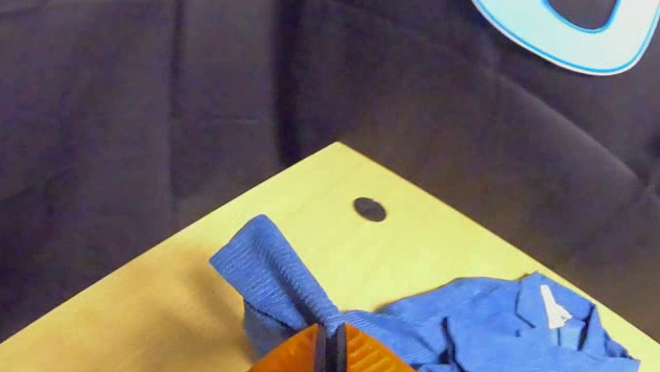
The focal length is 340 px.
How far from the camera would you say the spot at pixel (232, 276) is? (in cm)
roughly 18 centimeters

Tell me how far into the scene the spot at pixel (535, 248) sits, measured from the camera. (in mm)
roughly 531 millimeters

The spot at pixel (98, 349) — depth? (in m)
roughly 0.20 meters

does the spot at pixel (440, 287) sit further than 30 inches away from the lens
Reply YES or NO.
NO

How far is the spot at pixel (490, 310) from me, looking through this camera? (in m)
roughly 0.36 meters

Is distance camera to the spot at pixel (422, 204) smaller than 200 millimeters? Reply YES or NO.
NO

